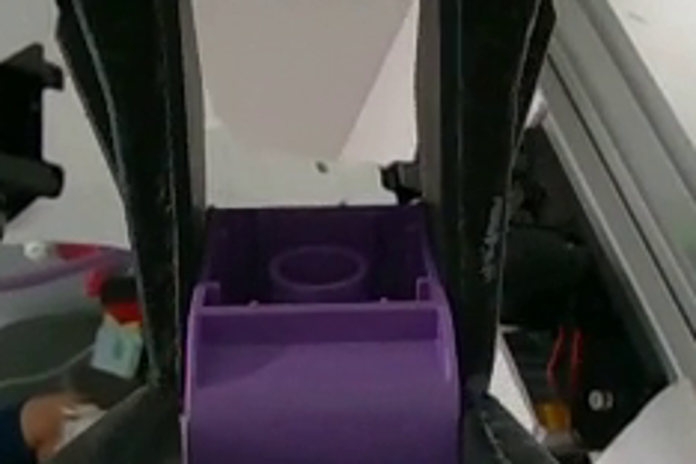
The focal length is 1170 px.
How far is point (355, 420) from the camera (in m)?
0.132
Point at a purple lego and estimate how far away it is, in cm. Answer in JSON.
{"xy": [322, 364], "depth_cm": 13.5}
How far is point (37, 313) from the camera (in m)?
3.101
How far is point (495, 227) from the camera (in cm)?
14.6
